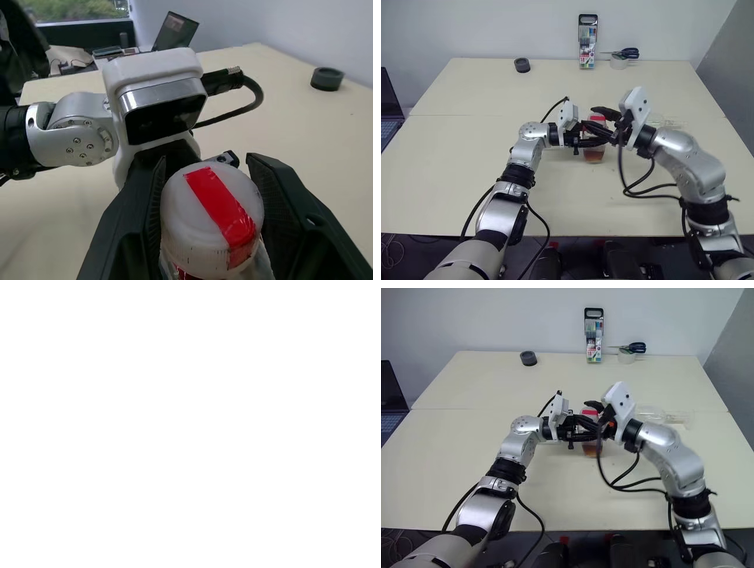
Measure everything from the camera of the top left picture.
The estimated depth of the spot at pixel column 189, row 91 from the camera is 4.4 in.
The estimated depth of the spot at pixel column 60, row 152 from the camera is 8.0 in.
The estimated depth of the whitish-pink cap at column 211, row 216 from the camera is 3.0 in.
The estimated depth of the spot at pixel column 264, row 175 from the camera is 3.3 in.
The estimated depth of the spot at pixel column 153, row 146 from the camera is 5.6 in.
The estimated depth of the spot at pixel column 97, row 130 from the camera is 7.8 in.
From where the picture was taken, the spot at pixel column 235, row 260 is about 2.9 in away.
